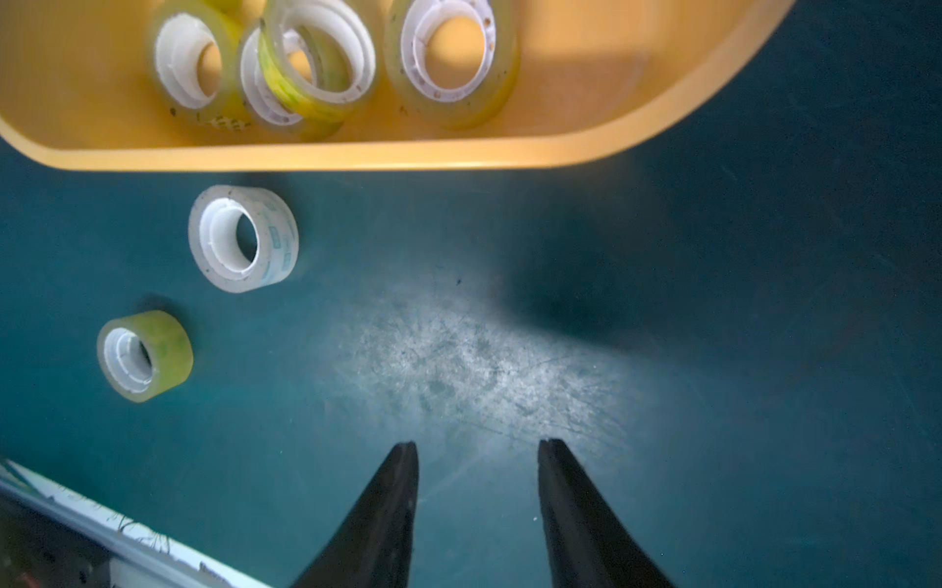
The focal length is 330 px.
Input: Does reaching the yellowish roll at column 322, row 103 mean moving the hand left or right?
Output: left
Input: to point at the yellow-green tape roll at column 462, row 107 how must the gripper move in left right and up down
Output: 0.003 m to the left, 0.089 m up
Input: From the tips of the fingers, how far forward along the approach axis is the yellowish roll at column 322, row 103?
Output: 0.081 m
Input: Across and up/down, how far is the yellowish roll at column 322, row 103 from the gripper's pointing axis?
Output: 0.058 m to the left, 0.090 m up
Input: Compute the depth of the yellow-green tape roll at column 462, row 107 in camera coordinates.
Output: 0.125 m
